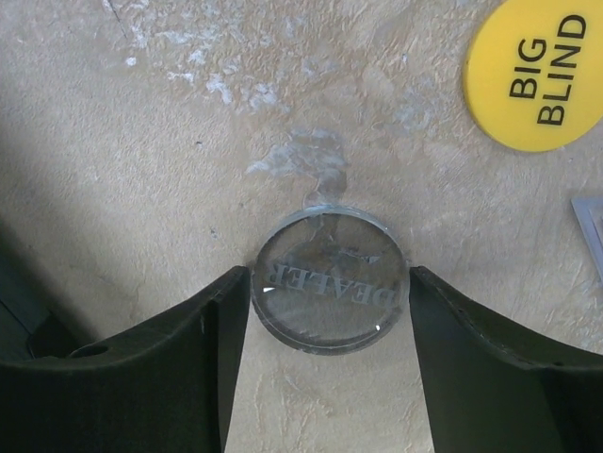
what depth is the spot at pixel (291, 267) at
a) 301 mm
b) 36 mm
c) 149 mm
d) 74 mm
c
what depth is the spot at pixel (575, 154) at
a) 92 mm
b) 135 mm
b
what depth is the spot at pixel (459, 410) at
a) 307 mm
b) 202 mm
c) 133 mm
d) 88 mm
d
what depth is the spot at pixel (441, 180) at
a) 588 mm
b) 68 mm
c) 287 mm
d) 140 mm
d
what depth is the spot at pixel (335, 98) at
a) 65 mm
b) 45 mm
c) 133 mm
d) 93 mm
c
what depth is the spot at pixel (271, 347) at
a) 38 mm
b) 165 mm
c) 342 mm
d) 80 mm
b
